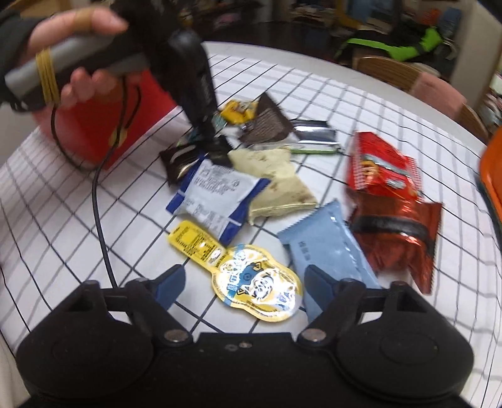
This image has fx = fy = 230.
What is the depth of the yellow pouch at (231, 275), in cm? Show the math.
Physical span ≈ 4.9 cm
Endpoints: (221, 300), (245, 244)
Span in the image = √((245 − 221)² + (300 − 244)²) = 61 px
Distance = focal length × physical span ÷ span in the image = 230 × 4.9 ÷ 61 = 18.5 cm
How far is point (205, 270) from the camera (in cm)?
18.8
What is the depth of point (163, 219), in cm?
21.4
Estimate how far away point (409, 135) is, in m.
0.293
